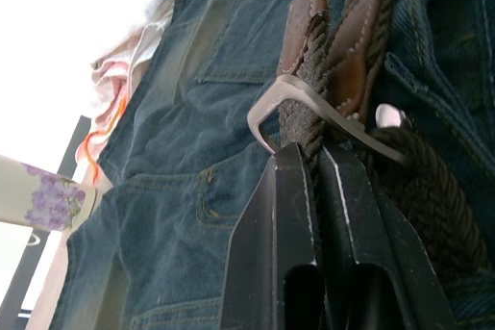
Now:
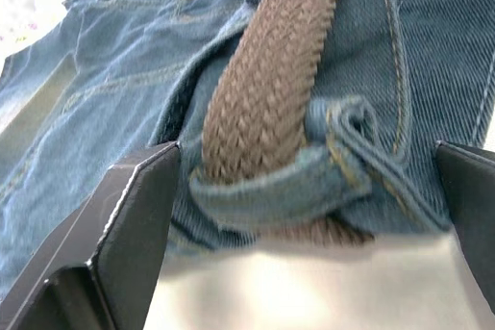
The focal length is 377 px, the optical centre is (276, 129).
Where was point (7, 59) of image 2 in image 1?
[68, 242]
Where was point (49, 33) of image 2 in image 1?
[93, 216]
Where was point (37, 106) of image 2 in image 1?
[105, 324]
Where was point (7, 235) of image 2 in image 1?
out of view
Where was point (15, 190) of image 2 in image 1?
out of view
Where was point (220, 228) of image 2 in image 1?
out of view
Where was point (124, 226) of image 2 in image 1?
on the gripper
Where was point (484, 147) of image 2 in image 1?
out of view
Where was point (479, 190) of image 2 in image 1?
on the gripper
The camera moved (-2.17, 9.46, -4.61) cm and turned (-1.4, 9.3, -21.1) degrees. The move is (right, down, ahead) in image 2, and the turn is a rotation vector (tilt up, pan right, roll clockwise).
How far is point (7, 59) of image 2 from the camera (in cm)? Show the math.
Same point in image 1: (68, 242)
Lens distortion: small
With the camera's turn undone = (68, 242) rotated by (1.4, -9.3, 21.1) degrees = (-48, 142)
Parallax in y = 142 − 59 = 83 px
Pixels from centre = 142 − 129 = 13 px
Depth = (focal length × move down − pixels from centre × move ahead) ÷ parallax = (377 × 9.46 − 13 × (-4.61)) ÷ 83 = (3566.42 − (-59.93)) ÷ 83 = 3626.35 ÷ 83 = 43.7 cm
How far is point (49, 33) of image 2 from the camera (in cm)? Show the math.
Same point in image 1: (93, 216)
Lens distortion: small
With the camera's turn undone = (93, 216) rotated by (1.4, -9.3, 21.1) degrees = (-8, 124)
Parallax in y = 124 − 33 = 91 px
Pixels from centre = 124 − 129 = -5 px
Depth = (focal length × move down − pixels from centre × move ahead) ÷ parallax = (377 × 9.46 − (-5) × (-4.61)) ÷ 91 = (3566.42 − 23.05) ÷ 91 = 3543.37 ÷ 91 = 38.9 cm
